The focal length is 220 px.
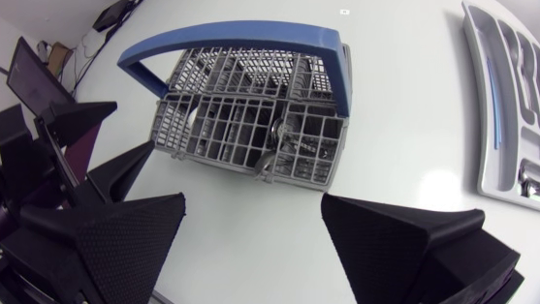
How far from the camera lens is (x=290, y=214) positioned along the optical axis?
29.3 centimetres

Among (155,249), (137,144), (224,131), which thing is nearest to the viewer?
(155,249)

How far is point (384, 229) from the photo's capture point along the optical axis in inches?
2.50

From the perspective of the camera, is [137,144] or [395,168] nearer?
[395,168]

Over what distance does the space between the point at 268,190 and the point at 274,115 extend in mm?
137

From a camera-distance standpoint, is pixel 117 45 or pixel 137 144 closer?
pixel 137 144

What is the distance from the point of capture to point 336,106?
0.561 feet

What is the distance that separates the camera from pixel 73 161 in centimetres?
50.4

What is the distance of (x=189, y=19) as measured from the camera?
1.558 ft

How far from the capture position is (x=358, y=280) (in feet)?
0.25

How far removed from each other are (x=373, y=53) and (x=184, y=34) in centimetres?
30.8

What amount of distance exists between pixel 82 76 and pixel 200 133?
87.6cm

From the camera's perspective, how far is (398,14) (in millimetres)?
312

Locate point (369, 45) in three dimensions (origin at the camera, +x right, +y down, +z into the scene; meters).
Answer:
(0.173, -0.180, 0.317)

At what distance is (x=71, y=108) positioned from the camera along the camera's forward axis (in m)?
0.15

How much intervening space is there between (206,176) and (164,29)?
46.1 centimetres

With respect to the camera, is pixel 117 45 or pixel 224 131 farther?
pixel 117 45

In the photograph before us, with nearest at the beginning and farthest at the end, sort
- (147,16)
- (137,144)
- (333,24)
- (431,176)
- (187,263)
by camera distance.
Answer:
(431,176) < (187,263) < (333,24) < (137,144) < (147,16)

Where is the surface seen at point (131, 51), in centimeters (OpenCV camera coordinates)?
(-12.6, -9.1, 15.7)

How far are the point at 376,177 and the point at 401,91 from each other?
13.9cm

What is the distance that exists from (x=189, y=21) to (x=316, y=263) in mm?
593

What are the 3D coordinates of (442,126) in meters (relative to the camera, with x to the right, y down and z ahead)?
(0.259, -0.035, 0.254)

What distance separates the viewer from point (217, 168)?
342 mm
